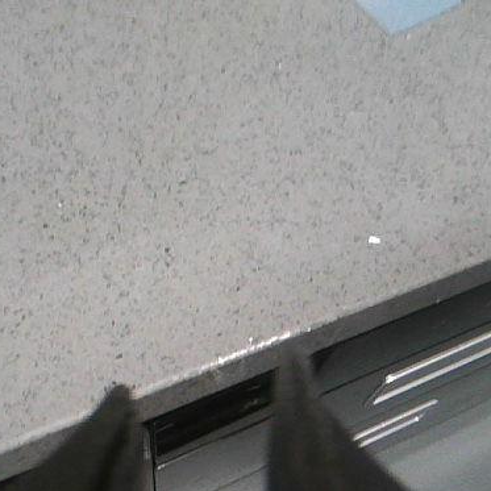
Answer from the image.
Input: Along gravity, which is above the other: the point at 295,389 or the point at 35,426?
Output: point at 295,389
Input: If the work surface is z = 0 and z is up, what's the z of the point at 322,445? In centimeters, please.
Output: 18.2
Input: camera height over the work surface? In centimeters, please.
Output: 27.2
